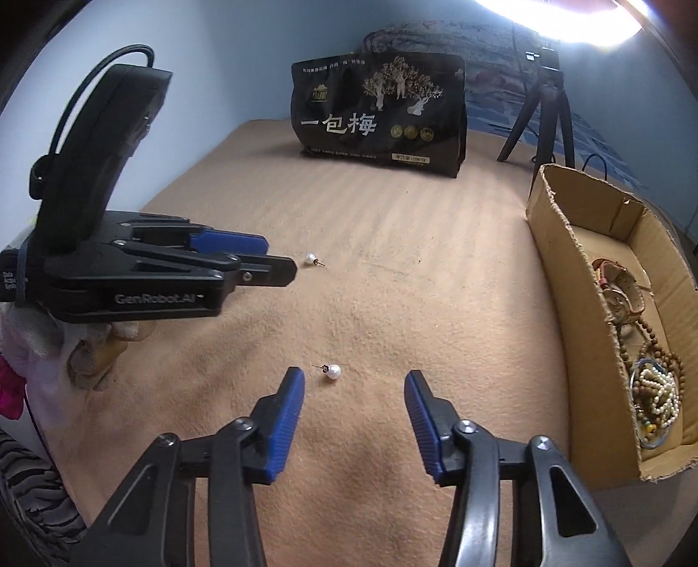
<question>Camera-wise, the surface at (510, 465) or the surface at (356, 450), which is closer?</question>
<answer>the surface at (510, 465)</answer>
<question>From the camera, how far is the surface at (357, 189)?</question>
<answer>27.9 centimetres</answer>
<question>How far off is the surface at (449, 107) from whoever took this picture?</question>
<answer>22.1 centimetres</answer>
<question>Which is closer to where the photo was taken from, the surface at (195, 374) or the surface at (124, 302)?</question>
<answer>the surface at (124, 302)</answer>
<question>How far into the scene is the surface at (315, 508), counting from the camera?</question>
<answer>11.3 centimetres</answer>
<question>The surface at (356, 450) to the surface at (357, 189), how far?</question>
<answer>25.4 centimetres</answer>
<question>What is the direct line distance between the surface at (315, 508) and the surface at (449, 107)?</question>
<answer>36.5 centimetres</answer>
